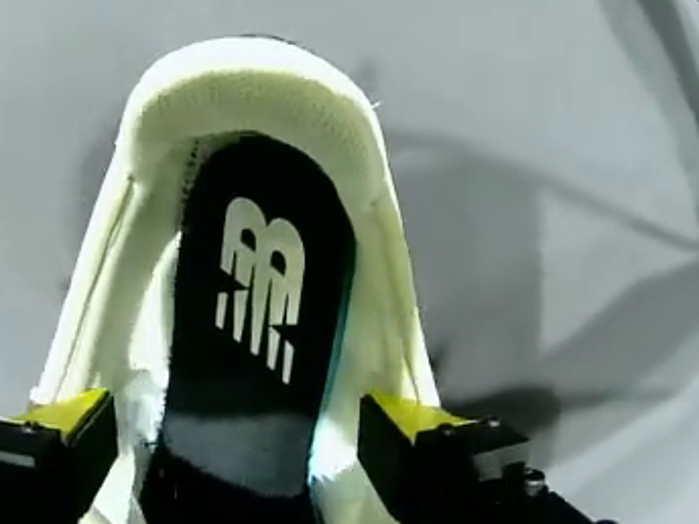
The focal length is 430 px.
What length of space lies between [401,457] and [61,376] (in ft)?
0.267

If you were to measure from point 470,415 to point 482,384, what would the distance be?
17mm

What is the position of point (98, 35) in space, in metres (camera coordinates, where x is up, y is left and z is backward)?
(0.104, 0.109, -0.150)

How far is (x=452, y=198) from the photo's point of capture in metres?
0.198

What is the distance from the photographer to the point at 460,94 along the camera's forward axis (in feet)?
0.646

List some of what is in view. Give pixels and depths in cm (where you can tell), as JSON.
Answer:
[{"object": "black insole", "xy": [242, 344], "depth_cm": 14.0}, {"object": "shoe", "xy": [230, 90]}]

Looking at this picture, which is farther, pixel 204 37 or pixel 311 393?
pixel 204 37

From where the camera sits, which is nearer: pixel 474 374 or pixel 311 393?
pixel 311 393

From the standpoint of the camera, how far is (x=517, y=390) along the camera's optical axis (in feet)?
0.715

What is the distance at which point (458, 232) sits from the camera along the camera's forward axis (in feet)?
0.657

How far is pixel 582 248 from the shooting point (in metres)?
0.223

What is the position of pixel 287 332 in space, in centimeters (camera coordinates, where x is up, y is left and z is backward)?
(-2.3, 2.0, -14.0)

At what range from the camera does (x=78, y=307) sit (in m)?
0.087

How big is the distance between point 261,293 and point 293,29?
0.397 ft

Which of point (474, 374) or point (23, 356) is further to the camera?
point (474, 374)

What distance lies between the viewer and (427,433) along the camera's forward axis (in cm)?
7.8

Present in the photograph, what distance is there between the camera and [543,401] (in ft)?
0.736

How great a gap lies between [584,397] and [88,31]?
0.339 metres
